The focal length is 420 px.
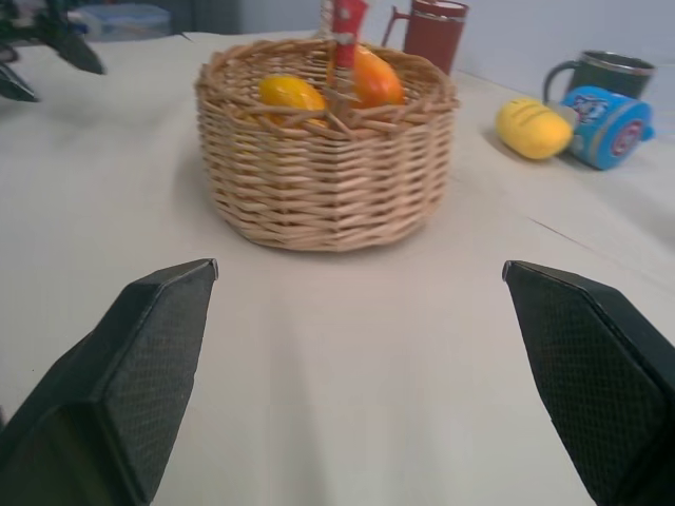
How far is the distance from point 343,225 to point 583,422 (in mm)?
216

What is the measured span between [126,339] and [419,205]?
25.9cm

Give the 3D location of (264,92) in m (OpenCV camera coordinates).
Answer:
(-0.053, -0.127, 0.329)

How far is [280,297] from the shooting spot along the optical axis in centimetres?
26.7

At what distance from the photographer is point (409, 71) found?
0.368 m

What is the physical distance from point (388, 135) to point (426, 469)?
181mm

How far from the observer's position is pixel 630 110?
17.74 inches

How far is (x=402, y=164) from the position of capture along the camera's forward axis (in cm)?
26.6

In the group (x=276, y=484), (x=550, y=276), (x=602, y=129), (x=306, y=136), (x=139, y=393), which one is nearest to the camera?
(x=139, y=393)

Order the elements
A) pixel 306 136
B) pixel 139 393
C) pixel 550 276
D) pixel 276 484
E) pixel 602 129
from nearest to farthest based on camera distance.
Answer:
pixel 139 393 < pixel 550 276 < pixel 276 484 < pixel 306 136 < pixel 602 129

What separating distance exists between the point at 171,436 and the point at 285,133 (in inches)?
7.66

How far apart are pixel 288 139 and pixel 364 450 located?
171 mm

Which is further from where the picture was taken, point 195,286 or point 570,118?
point 570,118

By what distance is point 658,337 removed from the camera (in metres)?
0.063

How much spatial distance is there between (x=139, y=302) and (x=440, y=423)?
182 mm

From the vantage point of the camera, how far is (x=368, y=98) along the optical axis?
302 millimetres

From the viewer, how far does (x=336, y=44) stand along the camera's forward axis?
220 millimetres

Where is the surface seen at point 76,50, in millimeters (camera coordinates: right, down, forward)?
(-231, -183, 372)

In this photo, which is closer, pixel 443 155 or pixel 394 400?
pixel 394 400

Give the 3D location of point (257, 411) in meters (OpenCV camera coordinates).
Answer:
(-0.037, 0.079, 0.207)

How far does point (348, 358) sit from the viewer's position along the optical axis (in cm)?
23.7

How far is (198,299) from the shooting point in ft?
0.299

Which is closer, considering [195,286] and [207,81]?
[195,286]
